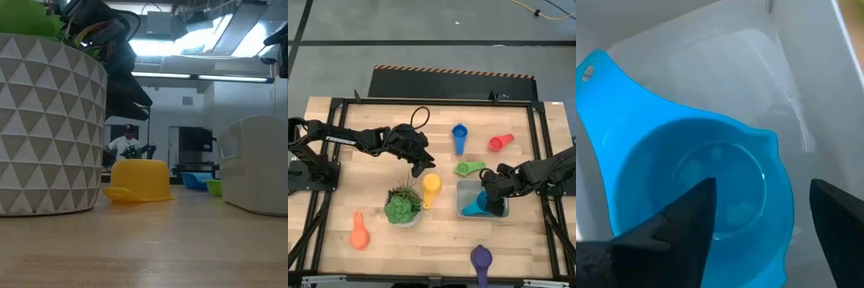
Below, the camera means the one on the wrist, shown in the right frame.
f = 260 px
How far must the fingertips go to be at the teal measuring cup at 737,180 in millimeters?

53 mm

